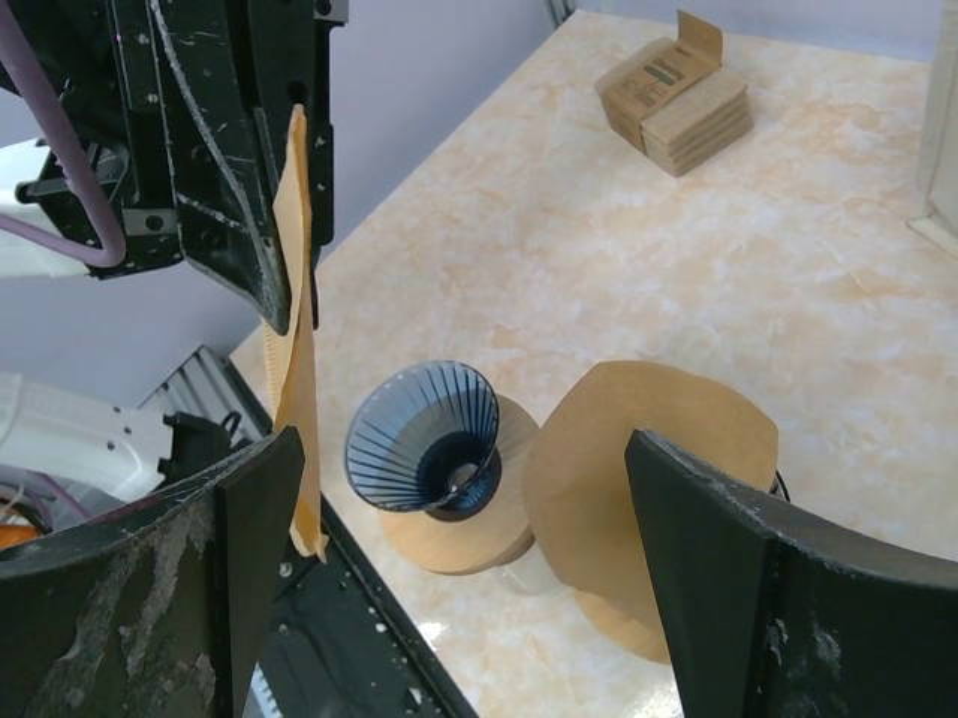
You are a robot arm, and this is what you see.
Query: How far are the fingers' ends from the brown paper coffee filter seen at [577, 494]? Round it.
Result: 13 cm
